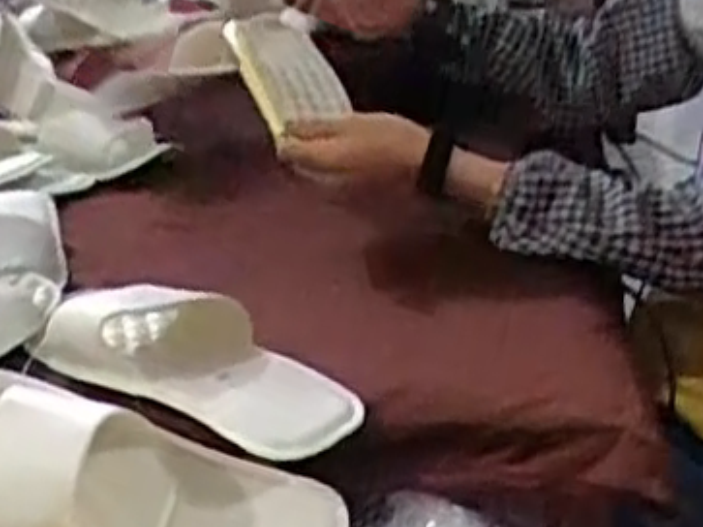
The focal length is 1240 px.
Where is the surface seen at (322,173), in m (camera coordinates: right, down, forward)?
(-0.023, -0.073, 1.023)

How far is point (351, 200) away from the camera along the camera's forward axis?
1.06 metres

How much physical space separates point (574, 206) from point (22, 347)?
44.1 cm

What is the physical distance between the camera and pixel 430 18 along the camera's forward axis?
1.22 m

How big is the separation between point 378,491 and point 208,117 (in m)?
0.64

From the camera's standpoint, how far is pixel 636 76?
132.6cm

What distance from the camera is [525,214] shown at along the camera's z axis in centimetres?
101.0

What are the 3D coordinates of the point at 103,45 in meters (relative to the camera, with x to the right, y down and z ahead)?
(-0.284, -0.250, 1.461)

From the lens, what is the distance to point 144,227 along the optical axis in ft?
3.85

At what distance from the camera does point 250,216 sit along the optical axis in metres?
1.13

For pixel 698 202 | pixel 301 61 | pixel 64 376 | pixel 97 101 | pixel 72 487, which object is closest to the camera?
pixel 72 487

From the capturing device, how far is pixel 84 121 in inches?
49.42

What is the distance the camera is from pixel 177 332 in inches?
33.38

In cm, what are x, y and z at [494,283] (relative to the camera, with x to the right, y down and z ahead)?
(12.2, 1.7, 105.5)

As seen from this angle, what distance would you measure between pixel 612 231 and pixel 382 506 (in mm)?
341

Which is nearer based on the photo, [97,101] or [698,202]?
[698,202]

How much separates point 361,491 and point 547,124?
2.406 ft

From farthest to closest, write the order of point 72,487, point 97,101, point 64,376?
point 97,101 → point 64,376 → point 72,487

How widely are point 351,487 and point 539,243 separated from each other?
1.107ft

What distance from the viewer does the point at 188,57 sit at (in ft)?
4.51

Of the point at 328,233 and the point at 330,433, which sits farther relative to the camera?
the point at 328,233

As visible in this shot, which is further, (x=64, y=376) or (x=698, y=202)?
(x=698, y=202)

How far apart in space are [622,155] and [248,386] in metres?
0.75
